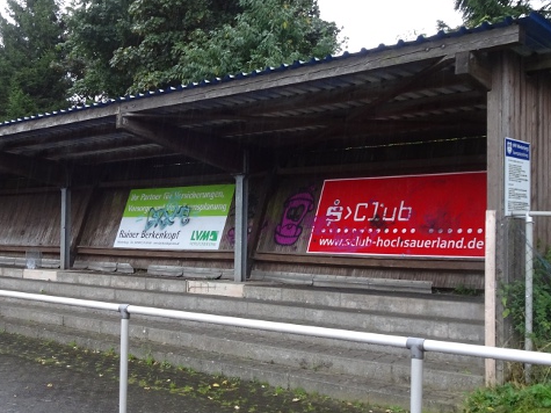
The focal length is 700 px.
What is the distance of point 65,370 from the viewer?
24.7 feet

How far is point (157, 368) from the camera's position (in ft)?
25.1

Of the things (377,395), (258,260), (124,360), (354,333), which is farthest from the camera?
(258,260)

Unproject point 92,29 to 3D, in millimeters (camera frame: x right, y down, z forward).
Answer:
(-5566, -5389, 21079)

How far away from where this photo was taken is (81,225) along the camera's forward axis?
13.5 metres

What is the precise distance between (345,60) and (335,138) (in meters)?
3.54

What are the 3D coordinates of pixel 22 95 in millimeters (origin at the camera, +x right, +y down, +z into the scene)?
(-10933, -4825, 29608)

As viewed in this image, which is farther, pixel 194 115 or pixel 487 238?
pixel 194 115

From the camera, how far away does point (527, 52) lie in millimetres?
6523

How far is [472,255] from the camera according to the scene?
8.67m

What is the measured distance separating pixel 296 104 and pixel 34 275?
6650 millimetres

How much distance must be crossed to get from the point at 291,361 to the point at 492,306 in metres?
2.04

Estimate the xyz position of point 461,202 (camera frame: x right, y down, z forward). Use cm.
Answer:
(225, -4, 902)

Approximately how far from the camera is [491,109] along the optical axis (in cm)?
657

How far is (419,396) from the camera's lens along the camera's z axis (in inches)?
144

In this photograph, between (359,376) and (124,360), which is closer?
(124,360)

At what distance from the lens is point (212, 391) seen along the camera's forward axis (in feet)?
21.8

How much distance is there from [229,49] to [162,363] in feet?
33.5

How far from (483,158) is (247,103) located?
2.96 m

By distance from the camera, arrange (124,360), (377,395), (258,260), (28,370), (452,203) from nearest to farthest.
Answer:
(124,360)
(377,395)
(28,370)
(452,203)
(258,260)

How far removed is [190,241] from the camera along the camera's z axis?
38.6 feet

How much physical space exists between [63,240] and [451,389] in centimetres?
887
